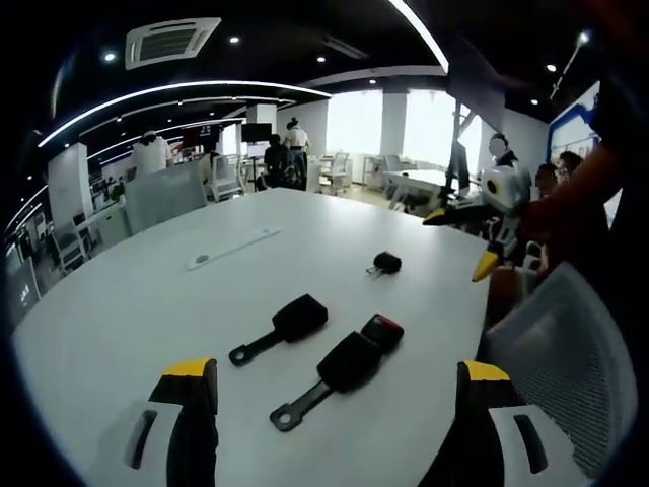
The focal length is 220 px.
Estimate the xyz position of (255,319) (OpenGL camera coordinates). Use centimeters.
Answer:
(-12.6, -9.5, -31.7)

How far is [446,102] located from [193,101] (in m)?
5.987

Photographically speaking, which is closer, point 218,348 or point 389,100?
point 218,348

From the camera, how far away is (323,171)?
4240 millimetres

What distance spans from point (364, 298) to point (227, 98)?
20.789 feet

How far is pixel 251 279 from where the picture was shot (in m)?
0.406

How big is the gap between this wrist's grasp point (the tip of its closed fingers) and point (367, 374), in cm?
15.6

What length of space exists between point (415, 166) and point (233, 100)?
526.1cm

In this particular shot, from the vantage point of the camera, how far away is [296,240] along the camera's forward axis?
0.560 metres

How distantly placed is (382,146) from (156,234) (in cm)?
477.6

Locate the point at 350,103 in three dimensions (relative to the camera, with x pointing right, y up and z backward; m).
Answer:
(0.401, 3.809, -4.275)

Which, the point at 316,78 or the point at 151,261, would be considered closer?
the point at 151,261

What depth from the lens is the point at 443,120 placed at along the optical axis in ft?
10.806

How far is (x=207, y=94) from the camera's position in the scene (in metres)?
3.489

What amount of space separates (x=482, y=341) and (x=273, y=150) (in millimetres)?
3359

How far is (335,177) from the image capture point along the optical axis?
420.3cm

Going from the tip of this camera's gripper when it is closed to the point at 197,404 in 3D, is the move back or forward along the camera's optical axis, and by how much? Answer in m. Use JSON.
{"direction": "back", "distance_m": 0.059}

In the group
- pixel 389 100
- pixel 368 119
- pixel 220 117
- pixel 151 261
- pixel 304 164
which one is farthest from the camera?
pixel 220 117

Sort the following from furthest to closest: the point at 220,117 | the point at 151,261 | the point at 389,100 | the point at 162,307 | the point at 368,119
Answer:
the point at 220,117 > the point at 368,119 > the point at 389,100 > the point at 151,261 > the point at 162,307

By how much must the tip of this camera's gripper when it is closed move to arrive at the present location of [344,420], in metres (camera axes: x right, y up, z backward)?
(0.008, -0.118, -0.071)

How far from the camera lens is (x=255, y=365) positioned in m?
0.243

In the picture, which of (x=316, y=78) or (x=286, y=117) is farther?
(x=286, y=117)

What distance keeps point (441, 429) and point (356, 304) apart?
23.8 centimetres

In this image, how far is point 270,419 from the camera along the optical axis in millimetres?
180

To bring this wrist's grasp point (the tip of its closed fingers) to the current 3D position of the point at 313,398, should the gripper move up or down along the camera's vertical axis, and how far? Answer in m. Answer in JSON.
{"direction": "down", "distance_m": 0.100}

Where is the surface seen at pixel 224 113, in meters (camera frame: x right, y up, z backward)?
(-3.551, 4.738, -5.119)

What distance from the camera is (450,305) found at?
346 millimetres
